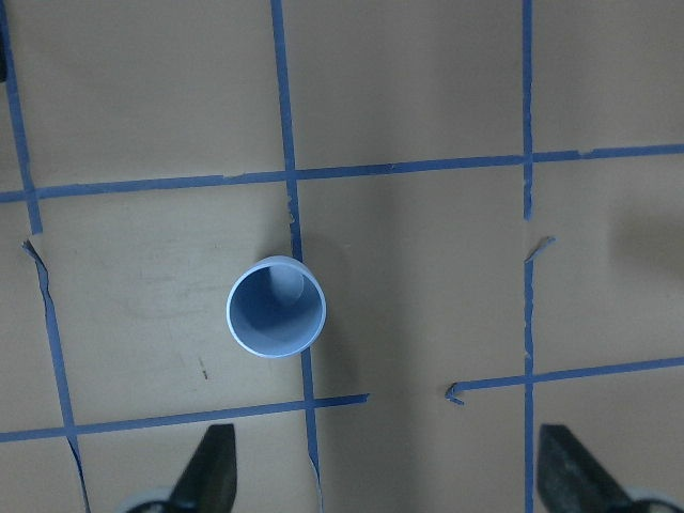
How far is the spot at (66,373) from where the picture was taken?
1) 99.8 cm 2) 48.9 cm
2

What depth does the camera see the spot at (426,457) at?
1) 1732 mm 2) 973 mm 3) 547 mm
3

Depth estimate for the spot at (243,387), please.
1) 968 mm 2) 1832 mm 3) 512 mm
3

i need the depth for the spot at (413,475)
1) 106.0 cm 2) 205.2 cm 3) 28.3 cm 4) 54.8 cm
4

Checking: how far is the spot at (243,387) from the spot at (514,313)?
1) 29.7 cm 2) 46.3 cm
1

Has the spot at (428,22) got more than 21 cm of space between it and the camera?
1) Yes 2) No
1

